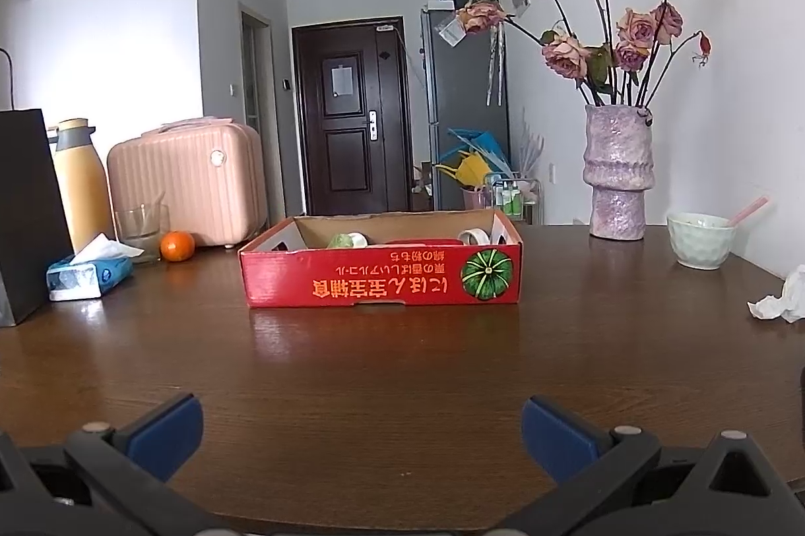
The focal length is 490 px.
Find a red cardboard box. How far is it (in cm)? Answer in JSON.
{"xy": [383, 279], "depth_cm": 54.9}
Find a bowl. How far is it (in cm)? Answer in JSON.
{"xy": [701, 239], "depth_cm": 57.8}
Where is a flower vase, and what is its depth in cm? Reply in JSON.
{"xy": [620, 177], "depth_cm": 74.7}
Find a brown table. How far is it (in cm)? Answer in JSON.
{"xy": [396, 374], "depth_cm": 40.7}
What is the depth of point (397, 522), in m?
0.245
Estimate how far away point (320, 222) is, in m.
0.772
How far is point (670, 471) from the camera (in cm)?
7.3
